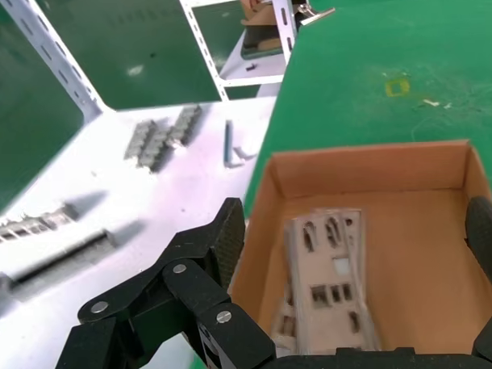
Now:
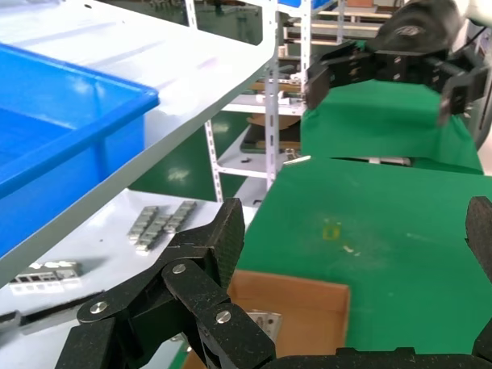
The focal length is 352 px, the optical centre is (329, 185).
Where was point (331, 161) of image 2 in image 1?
[366, 6]
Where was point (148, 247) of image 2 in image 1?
[152, 169]
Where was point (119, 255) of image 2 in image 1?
[119, 187]
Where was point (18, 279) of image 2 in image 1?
[0, 237]
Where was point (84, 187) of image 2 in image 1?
out of view
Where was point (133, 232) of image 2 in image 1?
[129, 156]
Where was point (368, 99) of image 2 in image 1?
out of view
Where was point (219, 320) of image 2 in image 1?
on the gripper
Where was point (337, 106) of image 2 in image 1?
out of view
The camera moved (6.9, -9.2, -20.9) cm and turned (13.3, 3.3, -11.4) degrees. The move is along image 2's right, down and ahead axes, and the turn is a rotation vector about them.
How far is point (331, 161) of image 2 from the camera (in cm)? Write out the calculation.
Same point in image 1: (366, 6)
Lens distortion: small
With the camera's turn undone = (366, 6) rotated by (-13.3, -3.3, 11.4) degrees = (367, 107)
Shift in y = 107 - 161 = -54 px
Pixels from centre = 107 - 185 = -78 px
Depth = (focal length · move down - pixels from centre · move ahead) / shift = (352 · (-9.2) - (-78) · (-20.9)) / (-54) = (-3238.4 - 1630.2) / (-54) = -4868.6 / (-54) = 90.2 cm
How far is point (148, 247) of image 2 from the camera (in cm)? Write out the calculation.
Same point in image 1: (152, 169)
Lens distortion: small
With the camera's turn undone = (152, 169) rotated by (-13.3, -3.3, 11.4) degrees = (124, 213)
Shift in y = 213 - 247 = -34 px
Pixels from centre = 213 - 185 = 28 px
Depth = (focal length · move down - pixels from centre · move ahead) / shift = (352 · (-9.2) - 28 · (-20.9)) / (-34) = (-3238.4 - (-585.2)) / (-34) = -2653.2 / (-34) = 78.0 cm
